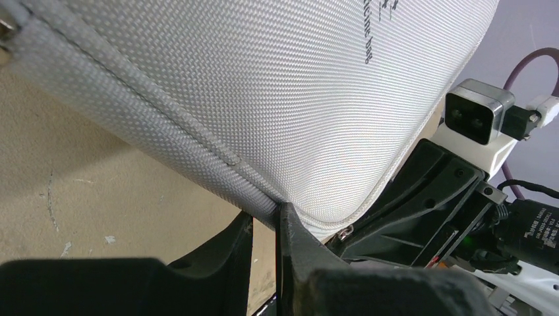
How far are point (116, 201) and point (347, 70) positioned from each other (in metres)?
0.15

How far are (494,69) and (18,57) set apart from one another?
696 millimetres

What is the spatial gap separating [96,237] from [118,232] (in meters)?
0.01

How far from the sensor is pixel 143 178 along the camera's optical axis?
0.562ft

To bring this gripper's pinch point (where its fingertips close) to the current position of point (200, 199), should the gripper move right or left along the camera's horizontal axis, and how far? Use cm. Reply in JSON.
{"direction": "left", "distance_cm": 5.5}

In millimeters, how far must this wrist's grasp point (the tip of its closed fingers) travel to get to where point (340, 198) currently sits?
53

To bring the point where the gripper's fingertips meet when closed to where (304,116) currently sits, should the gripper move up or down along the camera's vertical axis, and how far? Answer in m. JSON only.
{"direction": "up", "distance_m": 0.044}

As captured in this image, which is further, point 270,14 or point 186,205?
point 186,205

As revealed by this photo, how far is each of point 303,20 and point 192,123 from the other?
5.3 centimetres

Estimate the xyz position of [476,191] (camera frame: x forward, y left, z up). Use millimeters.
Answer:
(223, -153, -24)

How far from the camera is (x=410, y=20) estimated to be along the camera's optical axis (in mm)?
143

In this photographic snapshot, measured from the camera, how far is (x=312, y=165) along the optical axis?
144 mm

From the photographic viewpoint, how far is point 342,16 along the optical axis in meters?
0.11

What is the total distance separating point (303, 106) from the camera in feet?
0.40

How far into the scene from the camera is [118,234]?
0.575ft

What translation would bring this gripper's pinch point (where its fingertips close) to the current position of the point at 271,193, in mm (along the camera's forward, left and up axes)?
(-15, -2, 9)

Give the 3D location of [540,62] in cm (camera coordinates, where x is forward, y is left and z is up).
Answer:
(49.6, -45.5, 17.3)

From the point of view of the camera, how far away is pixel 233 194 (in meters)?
0.12

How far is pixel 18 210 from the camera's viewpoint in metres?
0.13

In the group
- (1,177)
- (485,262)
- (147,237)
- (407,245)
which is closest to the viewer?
(1,177)

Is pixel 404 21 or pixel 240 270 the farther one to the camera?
pixel 404 21

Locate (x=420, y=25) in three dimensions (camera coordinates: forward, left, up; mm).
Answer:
(150, -73, 73)

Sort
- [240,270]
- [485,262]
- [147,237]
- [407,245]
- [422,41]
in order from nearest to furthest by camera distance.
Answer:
[240,270] < [422,41] < [147,237] < [407,245] < [485,262]

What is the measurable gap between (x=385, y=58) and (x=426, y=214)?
0.14m

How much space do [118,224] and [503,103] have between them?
274mm

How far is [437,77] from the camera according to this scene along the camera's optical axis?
0.19 m

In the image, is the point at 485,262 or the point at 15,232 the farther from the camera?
the point at 485,262
